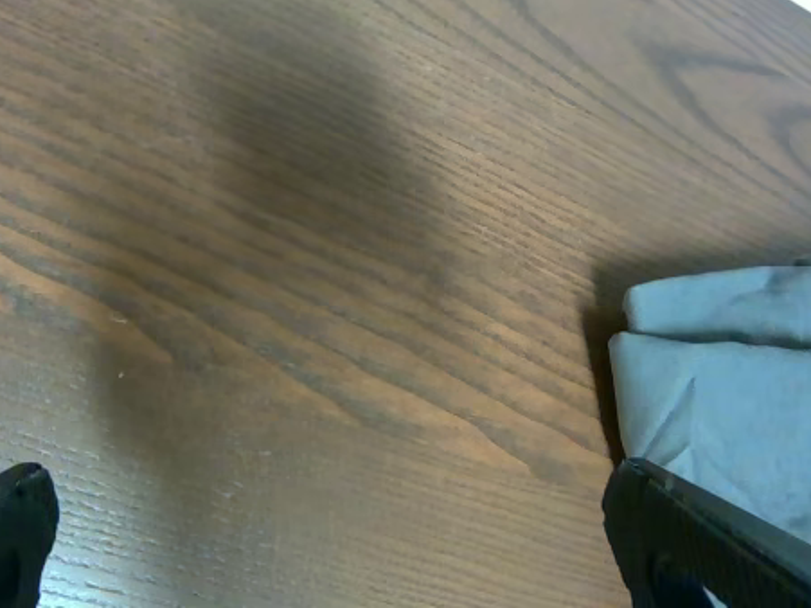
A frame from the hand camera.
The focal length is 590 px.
To center the gripper on the grey cloth located at x=802, y=443, go left or right? right
In gripper-forward terms, how far away is the grey cloth located at x=802, y=443 from the tips, in inches? Number only. 5.5
